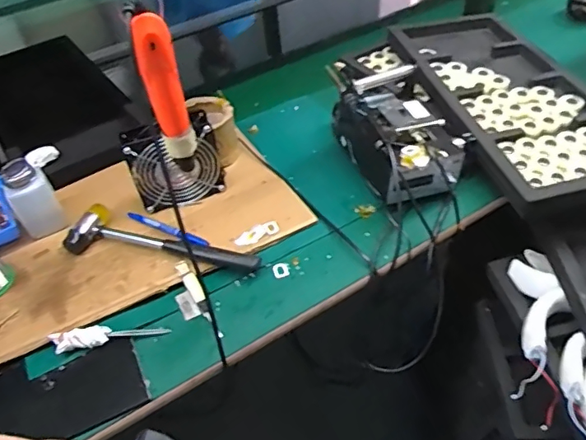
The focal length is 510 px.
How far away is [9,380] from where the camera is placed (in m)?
0.553

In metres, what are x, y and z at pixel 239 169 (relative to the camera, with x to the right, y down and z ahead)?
(-0.079, -0.076, 0.763)

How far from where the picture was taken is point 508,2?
3.621 feet

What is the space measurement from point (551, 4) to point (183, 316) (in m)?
0.980

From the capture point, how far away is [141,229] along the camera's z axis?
699mm

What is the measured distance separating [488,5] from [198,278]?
2.519 ft

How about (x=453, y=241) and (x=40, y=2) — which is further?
(x=40, y=2)

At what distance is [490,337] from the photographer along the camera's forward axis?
2.518ft

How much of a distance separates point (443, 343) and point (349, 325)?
0.694 ft

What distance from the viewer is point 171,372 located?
557mm

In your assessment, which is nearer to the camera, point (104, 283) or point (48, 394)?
point (48, 394)

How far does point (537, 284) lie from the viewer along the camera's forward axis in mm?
687

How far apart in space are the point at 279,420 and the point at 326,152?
68.7 centimetres

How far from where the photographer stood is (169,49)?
0.508 meters

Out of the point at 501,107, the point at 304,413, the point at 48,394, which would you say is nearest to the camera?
the point at 48,394

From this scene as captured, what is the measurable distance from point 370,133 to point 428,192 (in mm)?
112

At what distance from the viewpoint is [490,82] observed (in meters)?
0.797

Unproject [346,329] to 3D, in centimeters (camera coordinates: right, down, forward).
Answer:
(12.2, 25.0, 116.5)

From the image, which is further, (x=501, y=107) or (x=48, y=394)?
(x=501, y=107)

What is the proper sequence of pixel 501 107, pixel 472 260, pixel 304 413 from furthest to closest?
pixel 304 413 > pixel 472 260 > pixel 501 107

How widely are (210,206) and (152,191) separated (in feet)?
0.262

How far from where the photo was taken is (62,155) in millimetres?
799

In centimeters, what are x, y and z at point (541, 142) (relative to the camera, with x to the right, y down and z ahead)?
(34.0, -10.5, 69.0)
